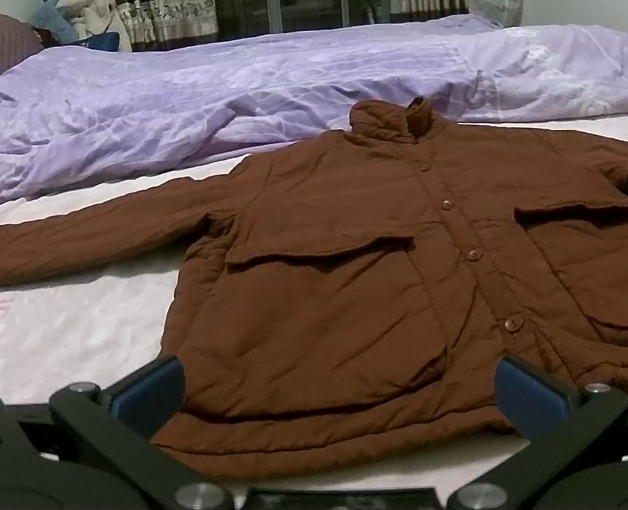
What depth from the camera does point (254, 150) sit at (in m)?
0.740

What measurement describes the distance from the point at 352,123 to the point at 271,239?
1.006 feet

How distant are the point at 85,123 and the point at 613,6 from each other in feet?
6.322

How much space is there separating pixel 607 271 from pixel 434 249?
0.511ft

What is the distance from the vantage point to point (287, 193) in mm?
534

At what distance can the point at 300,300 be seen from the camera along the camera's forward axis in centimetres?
37.2

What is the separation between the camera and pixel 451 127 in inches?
26.08

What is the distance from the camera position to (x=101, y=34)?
83.27 inches

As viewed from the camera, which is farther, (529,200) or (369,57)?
(369,57)

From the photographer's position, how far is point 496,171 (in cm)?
53.8

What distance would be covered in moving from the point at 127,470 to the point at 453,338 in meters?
0.272

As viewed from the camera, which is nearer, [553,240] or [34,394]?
[34,394]

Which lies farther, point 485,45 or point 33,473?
point 485,45

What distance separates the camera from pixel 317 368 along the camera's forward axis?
302 mm

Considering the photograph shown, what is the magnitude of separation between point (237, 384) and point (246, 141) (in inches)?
20.67

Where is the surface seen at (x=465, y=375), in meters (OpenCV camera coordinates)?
(0.092, 0.074, 0.277)

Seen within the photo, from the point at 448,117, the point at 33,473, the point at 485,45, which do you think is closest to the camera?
the point at 33,473

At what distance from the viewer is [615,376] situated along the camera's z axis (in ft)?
0.820

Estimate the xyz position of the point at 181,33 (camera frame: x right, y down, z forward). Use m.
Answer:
(-0.699, -1.137, 2.230)

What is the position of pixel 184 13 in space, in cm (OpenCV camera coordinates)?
(-68.8, -124.0, 219.7)

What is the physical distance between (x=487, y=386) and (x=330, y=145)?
1.471ft

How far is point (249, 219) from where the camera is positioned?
0.486 metres

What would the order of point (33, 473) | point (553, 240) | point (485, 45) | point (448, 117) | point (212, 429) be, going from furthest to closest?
point (485, 45), point (448, 117), point (553, 240), point (212, 429), point (33, 473)
